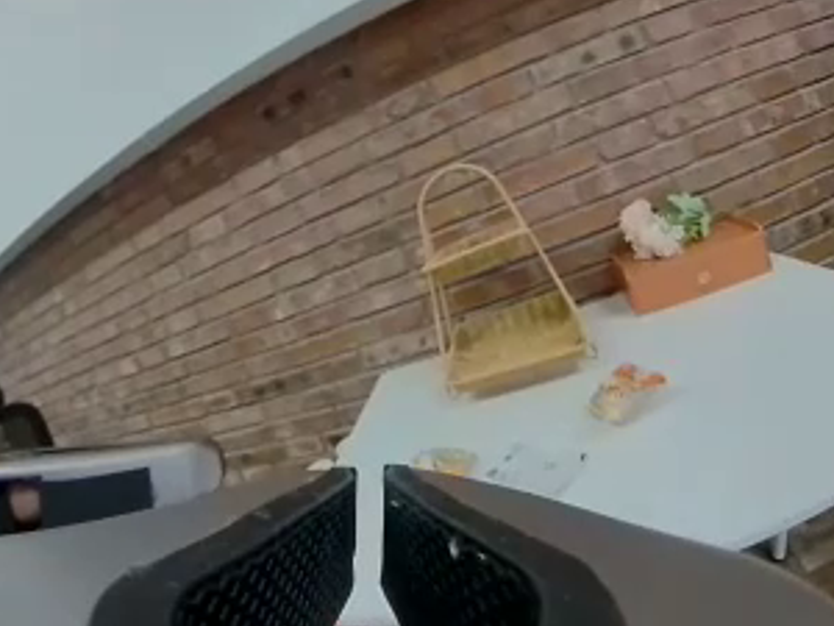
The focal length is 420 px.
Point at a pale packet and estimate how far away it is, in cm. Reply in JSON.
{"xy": [626, 390], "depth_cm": 39.6}
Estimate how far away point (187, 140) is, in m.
0.943
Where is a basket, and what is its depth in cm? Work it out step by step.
Location: (501, 287)
Edge pixels: (426, 290), (548, 259)
Span in the image = √((548 − 426)² + (290 − 259)²) = 126 px
Real span ≈ 25.1 cm
Depth = focal length × real span / span in the image = 420 × 25.1 / 126 = 83.7 cm
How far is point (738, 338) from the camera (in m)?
0.425
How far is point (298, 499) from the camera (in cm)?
8.9
